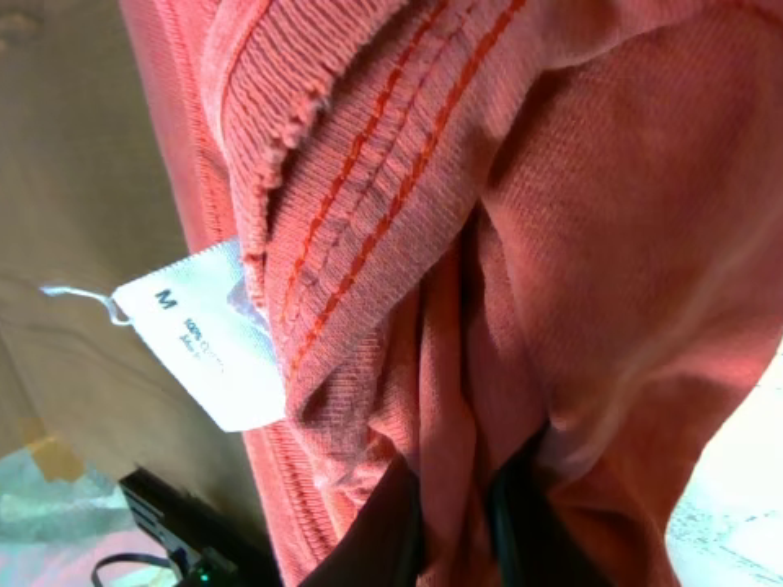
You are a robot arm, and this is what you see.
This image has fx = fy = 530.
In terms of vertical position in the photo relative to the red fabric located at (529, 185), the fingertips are further down.
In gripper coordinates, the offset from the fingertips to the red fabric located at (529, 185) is 11 mm to the right, 52 mm up and 8 mm forward.
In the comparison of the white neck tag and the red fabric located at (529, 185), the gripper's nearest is the red fabric.
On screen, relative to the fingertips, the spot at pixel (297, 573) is lower.
